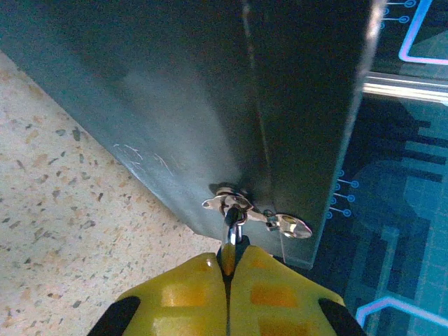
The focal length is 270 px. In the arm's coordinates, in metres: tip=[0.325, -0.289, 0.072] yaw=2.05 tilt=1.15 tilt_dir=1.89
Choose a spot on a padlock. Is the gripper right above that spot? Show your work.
Padlock: at (235, 225)
Going straight down, the gripper lands at: (98, 215)
Offset right in the image ≈ 0.007 m
Offset up in the image ≈ 0.013 m (measured in the arm's xy plane; from this camera angle, the point appears below the landing spot)
Image right, in the arm's axes = (cos(yaw), sin(yaw)) = (cos(2.05), sin(2.05)) = (-0.461, 0.887)
Image up, in the arm's axes = (-sin(yaw), cos(yaw)) = (-0.887, -0.461)
Move = offset right × image right + offset up × image up = 0.007 × (-0.461, 0.887) + 0.013 × (-0.887, -0.461) = (-0.015, 0.000) m
New position = tip + move = (0.325, -0.289) + (-0.015, 0.000) = (0.310, -0.289) m
Distance to move = √((-0.015)² + 0.000²) = 0.015 m
Lined up (within 0.02 m)? 0.015 < 0.02, so yes
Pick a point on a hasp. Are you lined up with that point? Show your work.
Hasp: at (259, 216)
Going straight down, the gripper lands at: (98, 215)
Offset right in the image ≈ 0.018 m
Offset up in the image ≈ 0.010 m
Image right, in the arm's axes = (cos(yaw), sin(yaw)) = (cos(2.05), sin(2.05)) = (-0.461, 0.887)
Image up, in the arm's axes = (-sin(yaw), cos(yaw)) = (-0.887, -0.461)
Move = offset right × image right + offset up × image up = 0.018 × (-0.461, 0.887) + 0.010 × (-0.887, -0.461) = (-0.017, 0.011) m
New position = tip + move = (0.325, -0.289) + (-0.017, 0.011) = (0.308, -0.278) m
Distance to move = √((-0.017)² + 0.011²) = 0.02025 m
Lined up (within 0.02 m)? 0.02025 ≥ 0.02, so no
